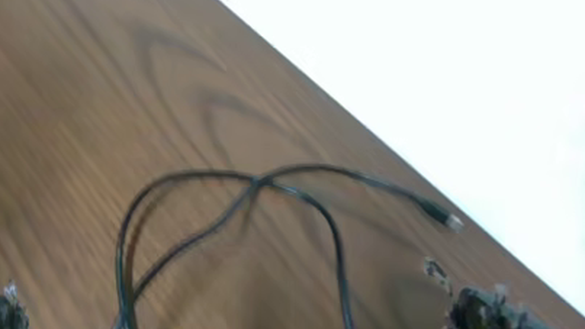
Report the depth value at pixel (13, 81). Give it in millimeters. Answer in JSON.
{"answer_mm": 331}
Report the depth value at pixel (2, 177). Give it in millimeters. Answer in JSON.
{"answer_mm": 287}
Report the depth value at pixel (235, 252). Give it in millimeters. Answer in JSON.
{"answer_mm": 320}
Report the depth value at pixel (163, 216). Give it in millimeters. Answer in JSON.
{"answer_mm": 315}
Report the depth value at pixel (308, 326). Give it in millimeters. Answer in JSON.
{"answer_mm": 311}
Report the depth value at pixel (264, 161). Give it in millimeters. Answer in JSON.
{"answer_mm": 373}
